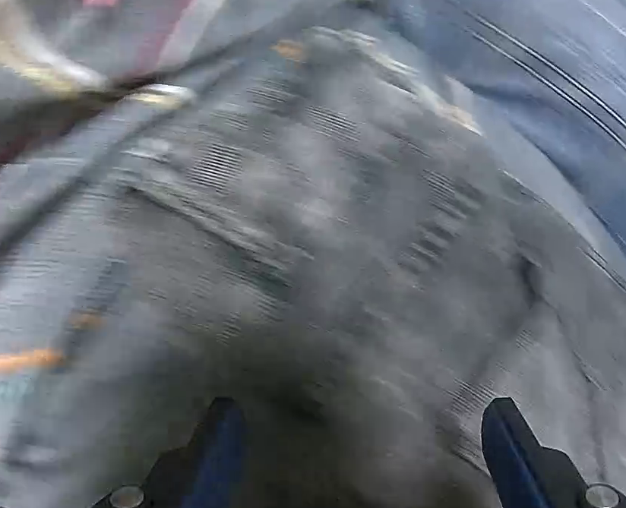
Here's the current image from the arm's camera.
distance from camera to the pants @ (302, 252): 0.198 meters
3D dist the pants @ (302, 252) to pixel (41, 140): 0.118 meters
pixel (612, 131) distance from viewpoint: 0.379 meters
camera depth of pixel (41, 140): 0.154 meters
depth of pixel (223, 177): 0.205 meters
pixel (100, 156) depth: 0.170 meters
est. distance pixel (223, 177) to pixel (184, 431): 0.110 meters
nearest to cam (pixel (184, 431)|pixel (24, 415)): pixel (24, 415)
